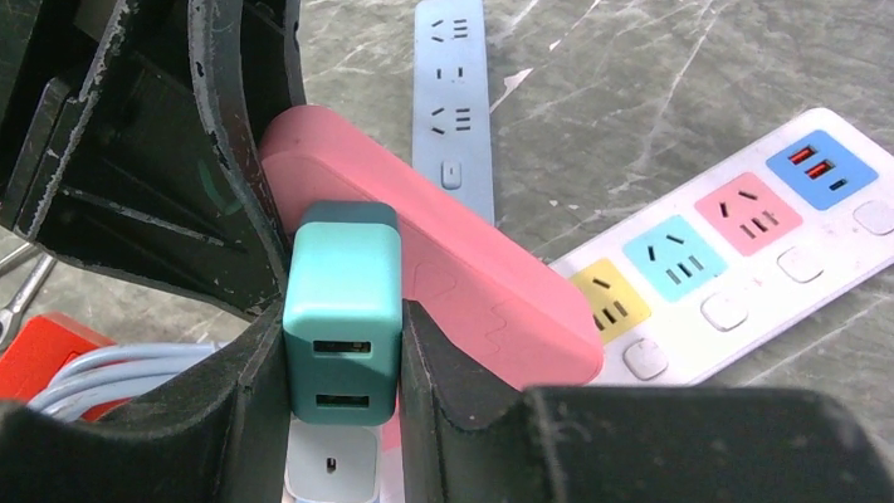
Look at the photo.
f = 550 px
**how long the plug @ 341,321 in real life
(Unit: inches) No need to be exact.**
About 2 inches

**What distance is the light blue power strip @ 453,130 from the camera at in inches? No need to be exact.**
About 12 inches

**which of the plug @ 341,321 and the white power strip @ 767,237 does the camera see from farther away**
The white power strip

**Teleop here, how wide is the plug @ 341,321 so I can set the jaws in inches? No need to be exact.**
About 1 inch

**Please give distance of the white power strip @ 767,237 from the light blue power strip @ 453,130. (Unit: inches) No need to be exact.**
About 6 inches

